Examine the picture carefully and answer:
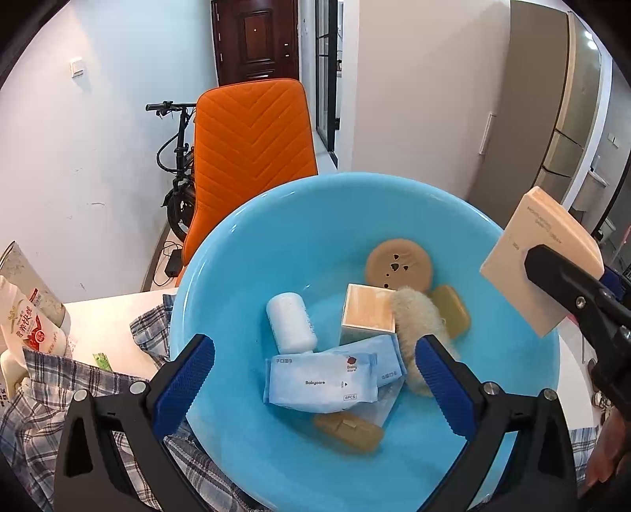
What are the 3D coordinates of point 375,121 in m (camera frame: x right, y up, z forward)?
(0.323, 0.773, 1.103)

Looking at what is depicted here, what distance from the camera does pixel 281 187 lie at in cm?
23.0

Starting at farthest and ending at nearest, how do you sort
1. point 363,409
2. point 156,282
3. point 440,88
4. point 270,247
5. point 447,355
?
point 156,282
point 440,88
point 270,247
point 363,409
point 447,355

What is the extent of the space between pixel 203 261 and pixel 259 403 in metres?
0.116

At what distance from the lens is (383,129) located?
44.87 inches

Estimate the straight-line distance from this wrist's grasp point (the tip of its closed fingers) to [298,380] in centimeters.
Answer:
6.4

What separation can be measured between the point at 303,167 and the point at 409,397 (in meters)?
0.701

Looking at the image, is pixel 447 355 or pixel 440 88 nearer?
pixel 447 355

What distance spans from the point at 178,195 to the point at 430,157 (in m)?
1.536

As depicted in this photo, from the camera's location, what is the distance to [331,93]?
5.861 ft

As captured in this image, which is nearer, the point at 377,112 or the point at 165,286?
the point at 377,112

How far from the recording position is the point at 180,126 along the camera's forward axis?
3.309 ft

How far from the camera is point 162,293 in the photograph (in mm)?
288

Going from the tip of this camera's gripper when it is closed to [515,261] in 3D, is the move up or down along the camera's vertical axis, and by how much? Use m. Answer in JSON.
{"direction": "up", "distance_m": 0.037}

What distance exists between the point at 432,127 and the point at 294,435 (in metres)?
1.530

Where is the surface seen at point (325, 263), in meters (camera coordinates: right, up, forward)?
(0.011, 0.003, 0.281)

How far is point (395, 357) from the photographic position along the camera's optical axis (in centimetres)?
18.9

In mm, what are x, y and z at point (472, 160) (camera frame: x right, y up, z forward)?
(1092, 738, 1304)

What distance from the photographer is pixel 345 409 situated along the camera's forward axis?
0.157m

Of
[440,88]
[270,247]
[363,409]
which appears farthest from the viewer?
[440,88]

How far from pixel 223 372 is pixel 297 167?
0.700m

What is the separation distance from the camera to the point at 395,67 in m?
0.856

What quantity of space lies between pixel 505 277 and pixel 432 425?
0.539ft

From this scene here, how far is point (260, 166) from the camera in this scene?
72.2 centimetres

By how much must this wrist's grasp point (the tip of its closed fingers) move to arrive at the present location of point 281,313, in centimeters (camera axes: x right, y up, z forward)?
(-3.1, -1.0, 9.4)

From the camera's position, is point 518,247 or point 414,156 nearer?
point 518,247

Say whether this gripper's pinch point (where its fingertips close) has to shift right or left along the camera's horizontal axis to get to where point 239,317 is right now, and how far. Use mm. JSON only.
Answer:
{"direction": "left", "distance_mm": 66}
